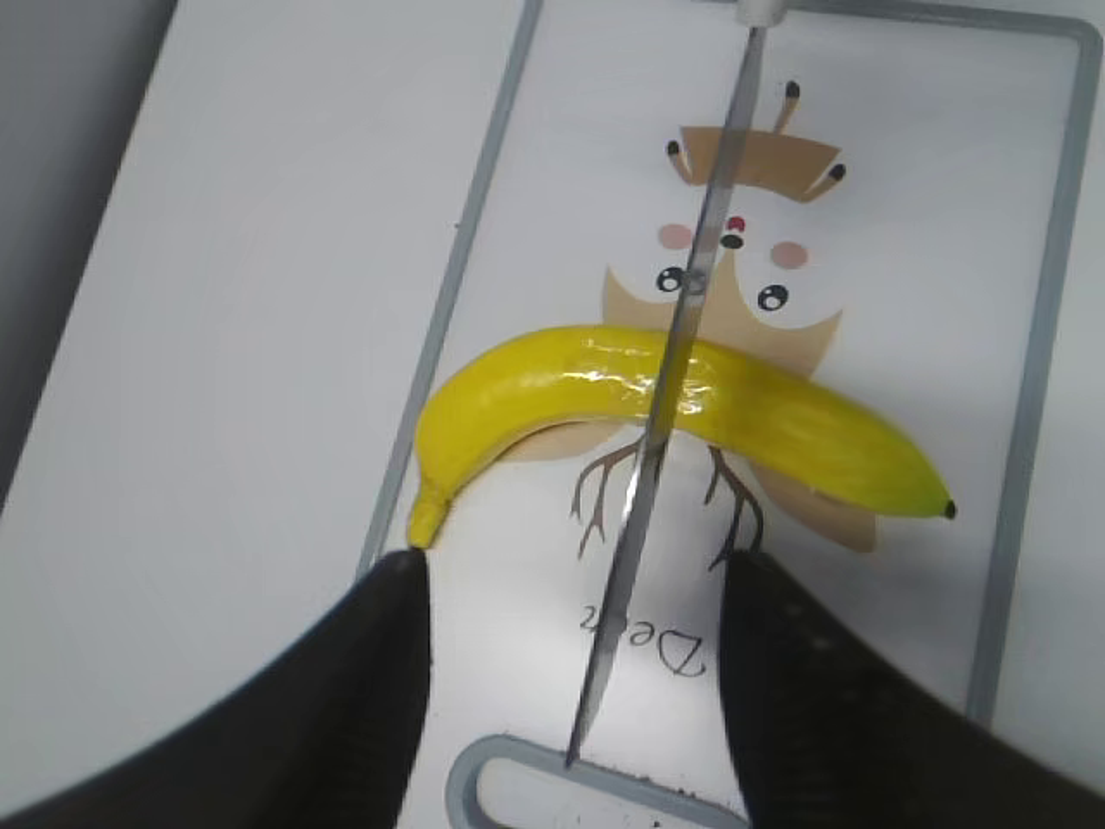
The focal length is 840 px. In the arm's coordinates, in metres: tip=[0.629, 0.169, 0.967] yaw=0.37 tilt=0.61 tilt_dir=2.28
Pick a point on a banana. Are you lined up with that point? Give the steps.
Banana: at (546, 379)
Going straight down, the gripper lands at: (686, 592)
Gap right in the image ≈ -0.042 m
Gap up in the image ≈ 0.071 m
Image right, in the arm's axes = (cos(yaw), sin(yaw)) = (cos(0.37), sin(0.37)) = (0.932, 0.362)
Image up, in the arm's axes = (-sin(yaw), cos(yaw)) = (-0.362, 0.932)
Move = gap right × image right + gap up × image up = -0.042 × (0.932, 0.362) + 0.071 × (-0.362, 0.932) = (-0.065, 0.051) m
New position = tip + move = (0.629, 0.169) + (-0.065, 0.051) = (0.564, 0.220) m
Distance to move = √((-0.065)² + 0.051²) = 0.083 m
Lined up (within 0.02 m)? 0.083 ≥ 0.02, so no
